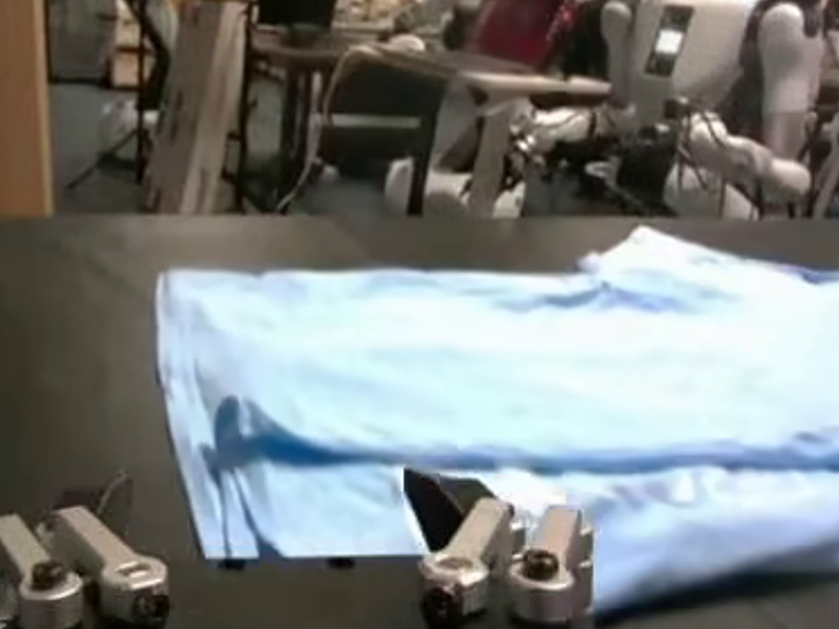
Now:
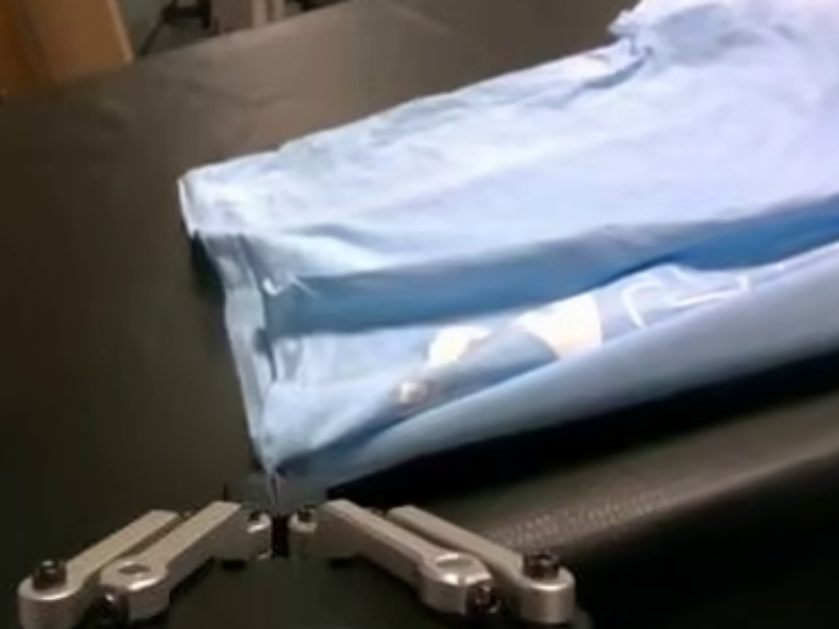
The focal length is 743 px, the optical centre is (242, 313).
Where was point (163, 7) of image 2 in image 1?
[101, 153]
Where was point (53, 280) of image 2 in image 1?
out of view
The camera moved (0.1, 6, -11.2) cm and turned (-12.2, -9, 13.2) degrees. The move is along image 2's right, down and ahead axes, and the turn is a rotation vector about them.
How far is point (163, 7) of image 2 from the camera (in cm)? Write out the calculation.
Same point in image 1: (101, 153)
Lens distortion: small
Without the rotation = (101, 153) rotated by (12.2, 9, -13.2) degrees = (161, 9)
Shift in x = 161 - 163 = -2 px, too small to triangulate
Estimated depth ≈ 371.9 cm
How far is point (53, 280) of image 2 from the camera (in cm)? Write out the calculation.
Same point in image 1: out of view, so can't triangulate
Estimated depth ≈ 40.8 cm
